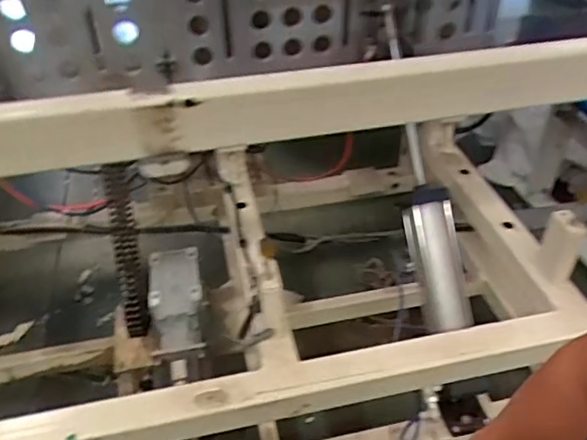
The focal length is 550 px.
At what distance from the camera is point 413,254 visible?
2366mm

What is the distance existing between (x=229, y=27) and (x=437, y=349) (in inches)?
50.79

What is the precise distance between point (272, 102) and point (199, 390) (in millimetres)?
662

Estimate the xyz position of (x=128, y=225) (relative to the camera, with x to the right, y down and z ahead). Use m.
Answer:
(-0.517, 0.018, 1.734)

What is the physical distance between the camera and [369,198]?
265.9cm

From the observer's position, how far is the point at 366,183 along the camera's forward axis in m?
2.609

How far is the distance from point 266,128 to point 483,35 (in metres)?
1.747

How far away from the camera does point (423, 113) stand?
2.600 feet

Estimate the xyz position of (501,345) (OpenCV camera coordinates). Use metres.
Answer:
(0.459, 0.276, 1.220)

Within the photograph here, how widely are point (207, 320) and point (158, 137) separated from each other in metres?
1.027

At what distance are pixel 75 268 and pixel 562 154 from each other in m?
2.268

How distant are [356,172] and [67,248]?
4.377 feet

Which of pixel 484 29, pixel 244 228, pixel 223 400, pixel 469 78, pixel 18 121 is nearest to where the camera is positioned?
pixel 18 121

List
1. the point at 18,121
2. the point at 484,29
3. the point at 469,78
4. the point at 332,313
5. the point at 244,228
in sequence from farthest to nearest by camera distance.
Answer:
the point at 484,29 > the point at 332,313 > the point at 244,228 > the point at 469,78 > the point at 18,121

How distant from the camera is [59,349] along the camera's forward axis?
1.692m

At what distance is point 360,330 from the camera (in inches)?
77.54

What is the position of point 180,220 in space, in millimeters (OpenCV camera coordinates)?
(-497, 2, 2432)

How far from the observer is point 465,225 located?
2.141 metres

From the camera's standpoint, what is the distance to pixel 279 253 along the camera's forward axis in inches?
87.68

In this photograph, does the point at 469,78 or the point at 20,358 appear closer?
the point at 469,78

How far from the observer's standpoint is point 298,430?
1.539m

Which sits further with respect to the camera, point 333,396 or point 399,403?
point 399,403

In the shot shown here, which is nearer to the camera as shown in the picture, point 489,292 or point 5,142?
point 5,142
